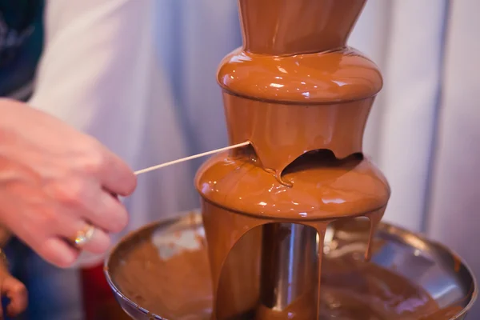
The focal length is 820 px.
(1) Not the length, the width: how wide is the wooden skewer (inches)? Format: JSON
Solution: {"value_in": 0.1}
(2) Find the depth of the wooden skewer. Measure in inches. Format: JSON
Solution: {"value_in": 28.2}
